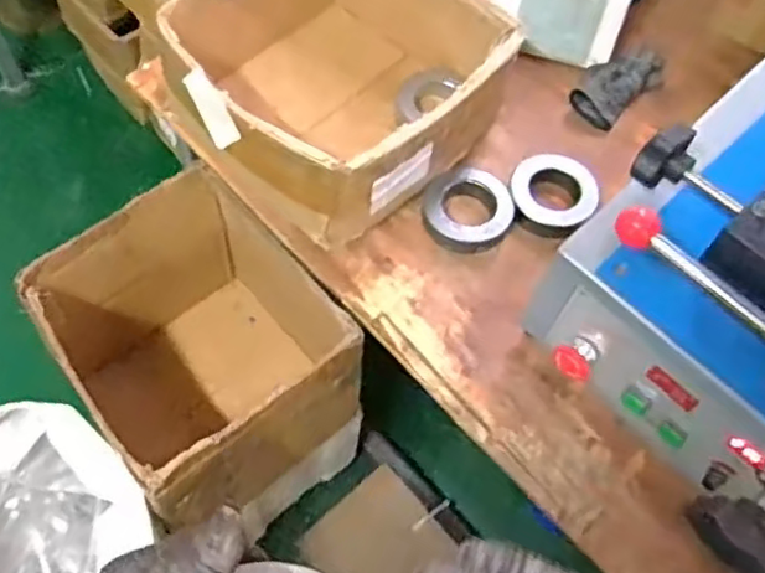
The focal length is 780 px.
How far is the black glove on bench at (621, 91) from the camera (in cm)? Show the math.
Edge pixels: (581, 119), (652, 51)
Physical span ≈ 13.1 cm
Apparent span = √((652 − 581)² + (119 − 51)²) = 98 px
Distance = focal length × physical span ÷ apparent span = 780 × 13.1 ÷ 98 = 104.3 cm
